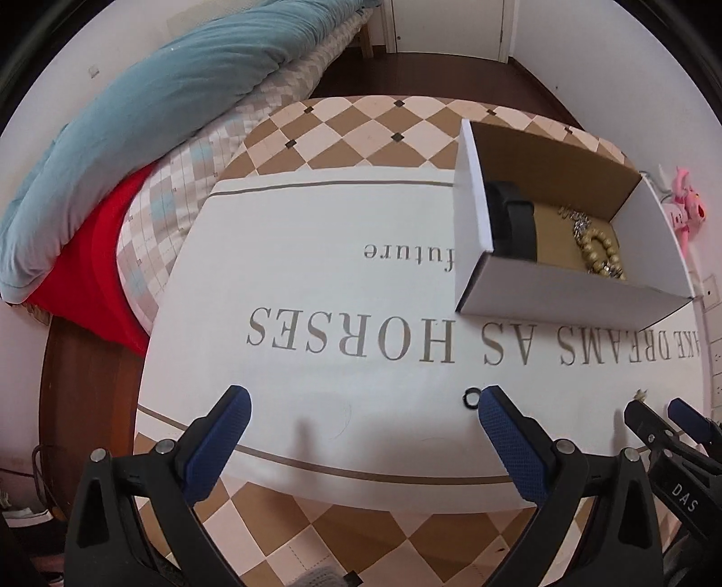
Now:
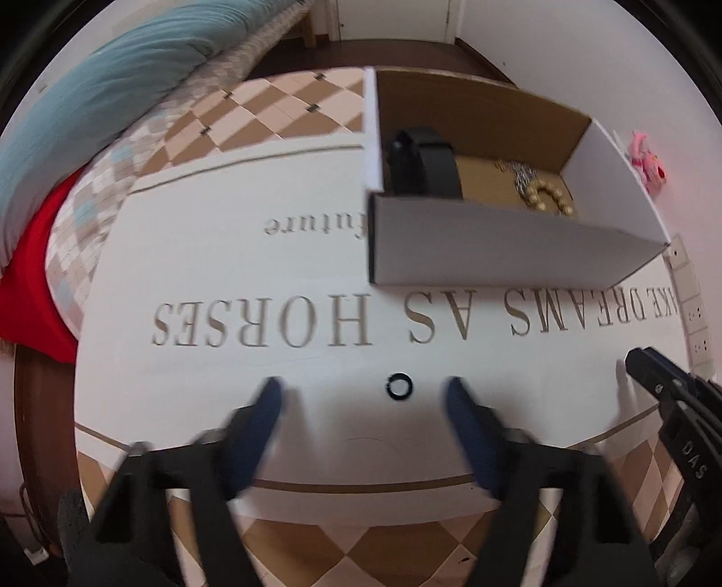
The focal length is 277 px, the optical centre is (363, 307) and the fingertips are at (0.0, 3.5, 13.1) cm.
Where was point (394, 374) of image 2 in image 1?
[470, 388]
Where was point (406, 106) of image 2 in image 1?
[492, 157]
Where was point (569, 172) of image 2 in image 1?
[618, 221]
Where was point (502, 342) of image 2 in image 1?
[552, 369]
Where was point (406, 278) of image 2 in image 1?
[485, 311]
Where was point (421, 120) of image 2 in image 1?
[504, 173]
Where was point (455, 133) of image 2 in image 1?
[529, 183]
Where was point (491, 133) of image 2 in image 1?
[557, 185]
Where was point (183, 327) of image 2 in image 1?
[281, 331]
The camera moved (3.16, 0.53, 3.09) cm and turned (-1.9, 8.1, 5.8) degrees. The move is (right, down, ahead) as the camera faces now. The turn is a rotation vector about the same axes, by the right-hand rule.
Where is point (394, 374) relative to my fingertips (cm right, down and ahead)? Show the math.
Match in image 1: (470, 388)
Lens distortion: too large to triangulate
Depth by eye ≈ 13.4 cm
Right of the camera = (x − centre x) × depth ÷ focal length = (394 − 363) × 13.4 ÷ 277 = 1.5 cm
Down from the camera = (y − centre y) × depth ÷ focal length = (374 − 307) × 13.4 ÷ 277 = 3.2 cm
From the fingertips = (right, down, depth) − fingertips = (1.5, 3.2, 13.4) − (0.0, 3.5, 13.1) = (1.5, -0.3, 0.3) cm
Between the fingers? yes
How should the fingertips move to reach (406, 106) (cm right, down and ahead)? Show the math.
Match in image 1: (492, 157)
Lens distortion: too large to triangulate
Depth by eye ≈ 14.9 cm
Right of the camera ≈ 2.9 cm
Down from the camera ≈ -13.5 cm
From the fingertips = (right, down, depth) − fingertips = (2.9, -13.5, 14.9) − (0.0, 3.5, 13.1) = (2.9, -17.0, 1.8) cm
Between the fingers? no
